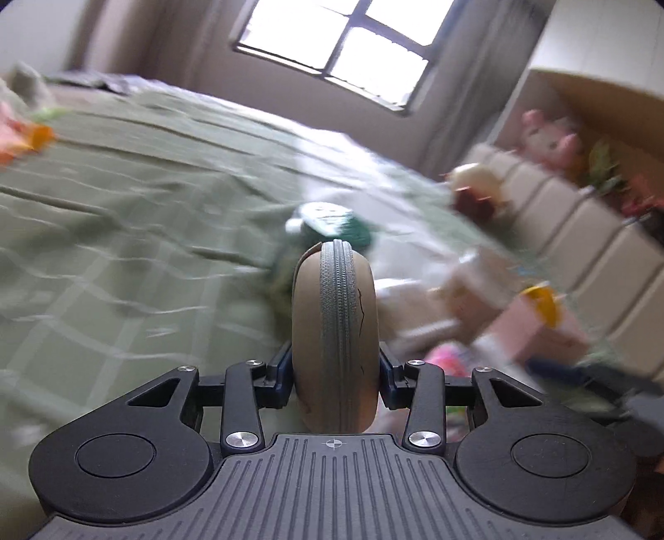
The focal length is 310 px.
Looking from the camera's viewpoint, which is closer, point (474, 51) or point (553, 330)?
point (553, 330)

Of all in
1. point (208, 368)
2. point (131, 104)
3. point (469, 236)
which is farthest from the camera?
point (469, 236)

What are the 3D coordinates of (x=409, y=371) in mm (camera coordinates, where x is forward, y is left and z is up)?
(99, -26, -33)

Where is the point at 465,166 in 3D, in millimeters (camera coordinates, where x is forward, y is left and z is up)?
(1028, -490, 399)

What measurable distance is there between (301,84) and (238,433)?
2213mm

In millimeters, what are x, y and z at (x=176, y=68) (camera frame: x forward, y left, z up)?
(1514, 1039, 1360)

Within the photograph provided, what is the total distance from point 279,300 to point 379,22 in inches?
91.10

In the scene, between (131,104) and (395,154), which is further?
(395,154)

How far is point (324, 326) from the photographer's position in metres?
0.106

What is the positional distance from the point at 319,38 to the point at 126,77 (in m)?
1.402

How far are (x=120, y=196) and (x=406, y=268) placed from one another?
1.185 feet

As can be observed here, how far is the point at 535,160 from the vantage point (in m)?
1.218

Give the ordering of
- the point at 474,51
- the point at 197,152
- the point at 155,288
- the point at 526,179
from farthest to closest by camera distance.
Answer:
1. the point at 474,51
2. the point at 526,179
3. the point at 197,152
4. the point at 155,288

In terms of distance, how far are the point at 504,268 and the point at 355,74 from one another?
211.9 cm

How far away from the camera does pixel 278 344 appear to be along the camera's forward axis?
211mm

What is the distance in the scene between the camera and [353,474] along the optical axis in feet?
0.166

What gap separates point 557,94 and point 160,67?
2441 mm

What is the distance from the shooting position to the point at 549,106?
1.163m

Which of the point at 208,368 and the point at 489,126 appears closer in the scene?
the point at 208,368

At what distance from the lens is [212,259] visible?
25.0cm

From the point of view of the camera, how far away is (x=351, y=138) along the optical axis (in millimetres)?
2064

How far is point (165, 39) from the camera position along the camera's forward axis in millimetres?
1377

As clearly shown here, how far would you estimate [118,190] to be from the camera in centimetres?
25.7
